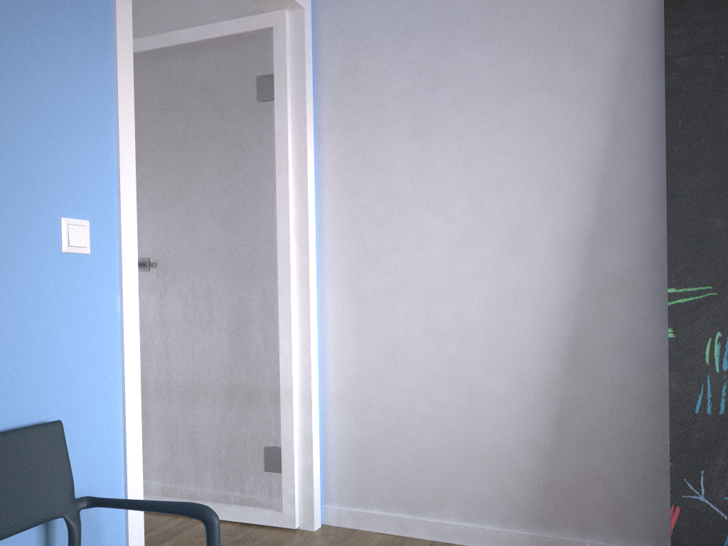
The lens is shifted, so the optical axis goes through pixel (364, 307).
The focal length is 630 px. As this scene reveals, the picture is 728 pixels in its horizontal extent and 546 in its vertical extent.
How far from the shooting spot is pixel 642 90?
207 centimetres

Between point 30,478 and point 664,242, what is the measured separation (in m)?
1.92

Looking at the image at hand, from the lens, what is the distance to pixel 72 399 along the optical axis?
4.84ft

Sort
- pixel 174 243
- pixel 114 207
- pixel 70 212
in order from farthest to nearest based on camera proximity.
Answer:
1. pixel 174 243
2. pixel 114 207
3. pixel 70 212

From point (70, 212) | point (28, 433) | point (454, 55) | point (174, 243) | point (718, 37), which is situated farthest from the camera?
point (174, 243)

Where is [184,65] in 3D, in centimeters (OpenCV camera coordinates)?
(-76, -102, 267)

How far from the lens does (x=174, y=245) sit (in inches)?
106

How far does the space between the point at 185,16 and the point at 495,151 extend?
62.2 inches

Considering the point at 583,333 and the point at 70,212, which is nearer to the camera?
the point at 70,212

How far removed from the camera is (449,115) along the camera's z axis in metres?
2.34

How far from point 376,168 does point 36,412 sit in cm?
154

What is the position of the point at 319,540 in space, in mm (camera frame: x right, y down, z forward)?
(-171, 894, 2416)

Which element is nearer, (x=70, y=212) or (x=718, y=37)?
(x=70, y=212)

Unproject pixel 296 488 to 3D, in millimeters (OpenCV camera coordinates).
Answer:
(-272, 723, 2523)

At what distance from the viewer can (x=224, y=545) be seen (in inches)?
93.8

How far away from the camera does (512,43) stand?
2.24 m

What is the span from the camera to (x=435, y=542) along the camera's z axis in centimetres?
238

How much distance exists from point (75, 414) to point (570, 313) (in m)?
1.58

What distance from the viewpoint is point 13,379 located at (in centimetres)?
134

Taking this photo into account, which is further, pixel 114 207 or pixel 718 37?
pixel 718 37

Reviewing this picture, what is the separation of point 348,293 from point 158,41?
1370mm

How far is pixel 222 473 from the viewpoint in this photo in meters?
2.64

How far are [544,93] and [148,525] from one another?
90.1 inches
